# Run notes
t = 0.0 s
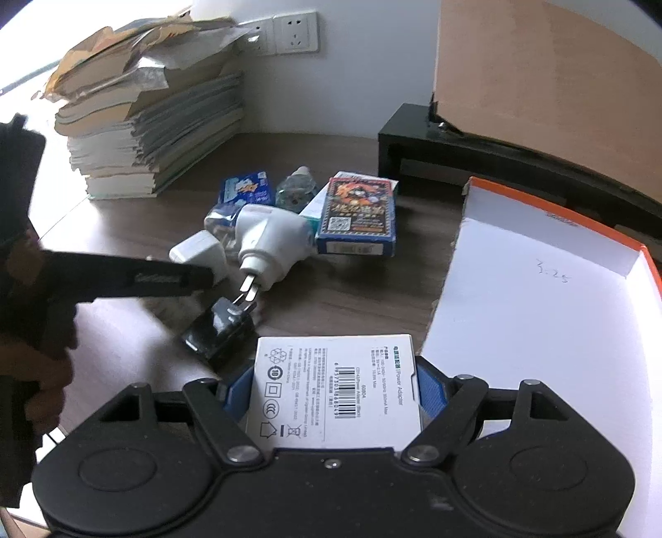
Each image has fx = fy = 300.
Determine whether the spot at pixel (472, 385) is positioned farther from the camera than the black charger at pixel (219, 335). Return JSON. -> {"result": false}
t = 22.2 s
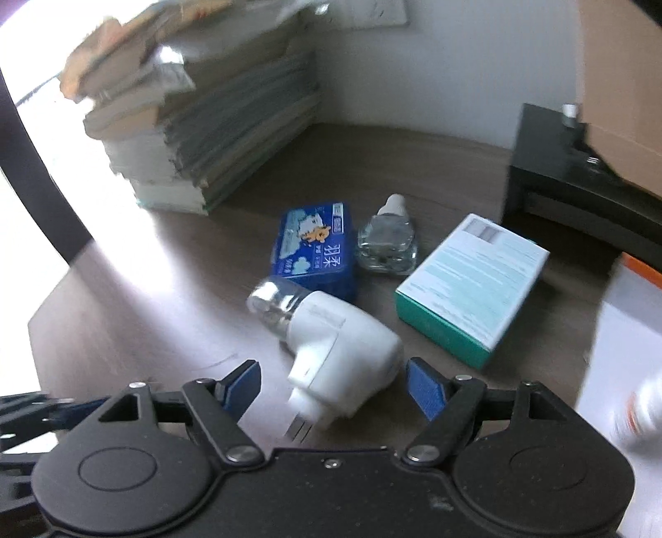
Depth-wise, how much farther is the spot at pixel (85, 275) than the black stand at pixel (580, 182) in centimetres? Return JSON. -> {"result_cm": 19.8}
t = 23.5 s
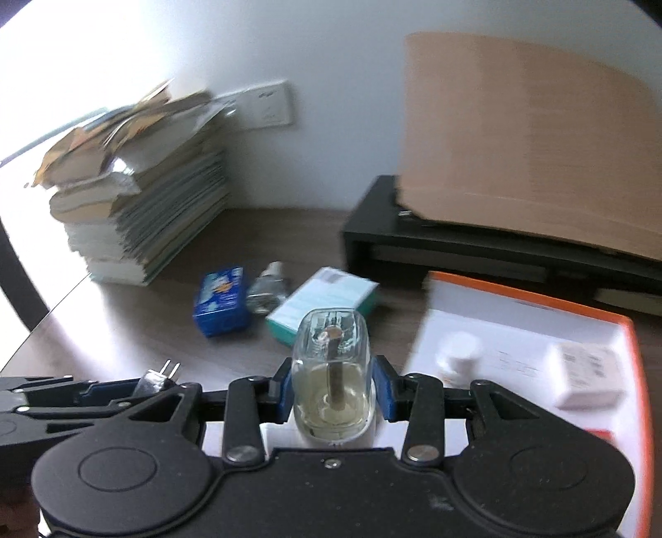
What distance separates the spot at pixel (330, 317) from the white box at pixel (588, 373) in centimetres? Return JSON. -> {"result_cm": 25.0}
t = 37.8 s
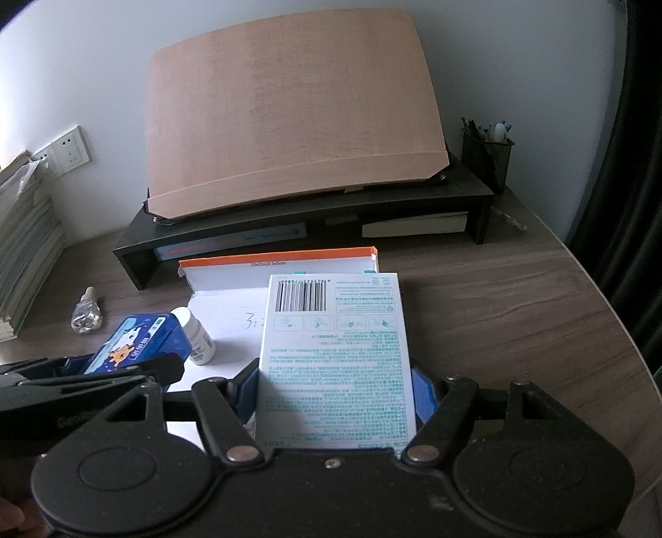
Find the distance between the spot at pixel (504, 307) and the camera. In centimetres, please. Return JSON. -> {"result_cm": 30.9}
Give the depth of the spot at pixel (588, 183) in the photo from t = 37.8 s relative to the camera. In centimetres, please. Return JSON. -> {"result_cm": 54.9}
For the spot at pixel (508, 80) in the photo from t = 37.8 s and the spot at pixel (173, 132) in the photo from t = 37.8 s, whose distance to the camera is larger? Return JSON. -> {"result": "spot at pixel (508, 80) in the photo from t = 37.8 s"}
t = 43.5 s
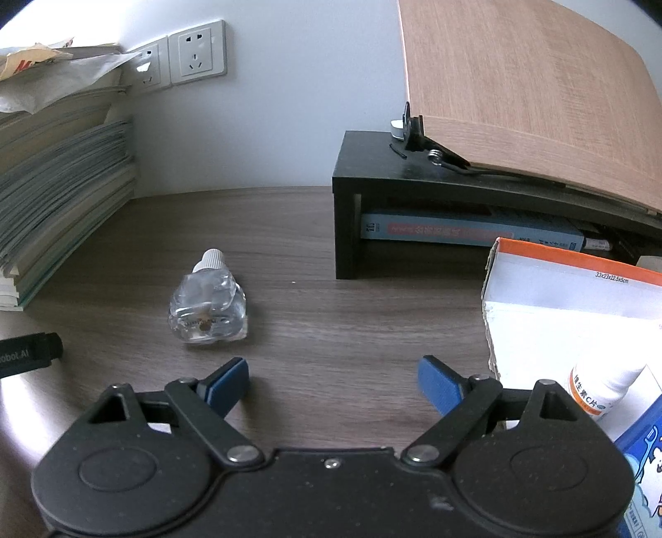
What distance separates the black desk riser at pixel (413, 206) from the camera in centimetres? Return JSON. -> {"result_cm": 25.8}
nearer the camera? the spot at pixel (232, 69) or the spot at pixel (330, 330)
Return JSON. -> {"result": "spot at pixel (330, 330)"}
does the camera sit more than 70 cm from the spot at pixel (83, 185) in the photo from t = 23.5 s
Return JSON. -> {"result": false}
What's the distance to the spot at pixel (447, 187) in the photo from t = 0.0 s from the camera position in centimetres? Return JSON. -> {"result_cm": 37.6}
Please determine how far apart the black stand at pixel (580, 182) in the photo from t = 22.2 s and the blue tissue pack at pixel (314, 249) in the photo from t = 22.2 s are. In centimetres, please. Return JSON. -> {"result_cm": 21.1}
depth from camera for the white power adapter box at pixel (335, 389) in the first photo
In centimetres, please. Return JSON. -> {"result_cm": 12.1}
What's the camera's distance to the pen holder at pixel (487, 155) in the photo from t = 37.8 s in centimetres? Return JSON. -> {"result_cm": 43.4}
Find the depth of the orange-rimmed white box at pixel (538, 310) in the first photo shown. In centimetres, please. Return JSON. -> {"result_cm": 22.2}
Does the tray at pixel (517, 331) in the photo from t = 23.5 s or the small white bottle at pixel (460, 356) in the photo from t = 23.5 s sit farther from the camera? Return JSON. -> {"result": "tray"}
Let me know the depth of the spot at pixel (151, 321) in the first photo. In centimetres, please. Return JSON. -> {"result_cm": 23.7}
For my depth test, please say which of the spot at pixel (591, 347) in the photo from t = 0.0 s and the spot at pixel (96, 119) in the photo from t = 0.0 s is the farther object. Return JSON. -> {"result": "spot at pixel (96, 119) in the photo from t = 0.0 s"}
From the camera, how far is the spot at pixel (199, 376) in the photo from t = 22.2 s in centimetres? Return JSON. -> {"result_cm": 21.7}
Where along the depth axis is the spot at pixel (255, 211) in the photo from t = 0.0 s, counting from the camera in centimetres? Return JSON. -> {"result_cm": 24.6}
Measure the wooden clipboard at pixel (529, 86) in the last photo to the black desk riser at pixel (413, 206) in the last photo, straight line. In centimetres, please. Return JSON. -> {"result_cm": 16.4}
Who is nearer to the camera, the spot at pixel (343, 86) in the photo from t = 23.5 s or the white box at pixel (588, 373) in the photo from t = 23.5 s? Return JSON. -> {"result": "white box at pixel (588, 373) in the photo from t = 23.5 s"}
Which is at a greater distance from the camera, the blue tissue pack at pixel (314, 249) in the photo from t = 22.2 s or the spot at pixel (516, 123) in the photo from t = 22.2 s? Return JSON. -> {"result": "spot at pixel (516, 123) in the photo from t = 22.2 s"}
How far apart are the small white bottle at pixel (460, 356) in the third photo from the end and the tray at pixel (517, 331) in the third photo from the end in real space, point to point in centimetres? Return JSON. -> {"result_cm": 12.8}
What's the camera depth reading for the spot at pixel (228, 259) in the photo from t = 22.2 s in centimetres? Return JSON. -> {"result_cm": 30.0}
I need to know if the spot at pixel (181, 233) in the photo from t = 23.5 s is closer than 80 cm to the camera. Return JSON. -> {"result": true}
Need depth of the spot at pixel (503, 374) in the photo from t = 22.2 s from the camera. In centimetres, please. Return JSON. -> {"result_cm": 17.2}
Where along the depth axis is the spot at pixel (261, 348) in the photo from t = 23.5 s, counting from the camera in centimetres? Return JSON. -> {"result_cm": 32.5}
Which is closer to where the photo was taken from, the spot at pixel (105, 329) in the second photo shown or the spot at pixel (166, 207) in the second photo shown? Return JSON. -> {"result": "spot at pixel (105, 329) in the second photo shown"}
